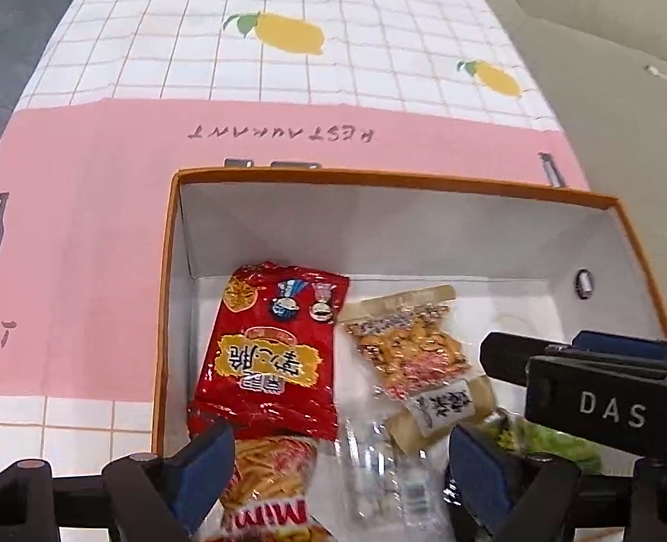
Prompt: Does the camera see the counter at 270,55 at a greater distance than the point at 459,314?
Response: Yes

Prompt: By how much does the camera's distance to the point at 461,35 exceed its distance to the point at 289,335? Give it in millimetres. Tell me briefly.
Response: by 291 millimetres

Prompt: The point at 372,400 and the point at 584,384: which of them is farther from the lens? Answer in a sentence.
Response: The point at 372,400 is deeper.

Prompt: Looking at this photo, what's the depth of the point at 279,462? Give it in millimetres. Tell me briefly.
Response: Roughly 260 millimetres from the viewpoint.

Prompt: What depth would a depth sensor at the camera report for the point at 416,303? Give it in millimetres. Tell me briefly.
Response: Estimated at 362 millimetres.

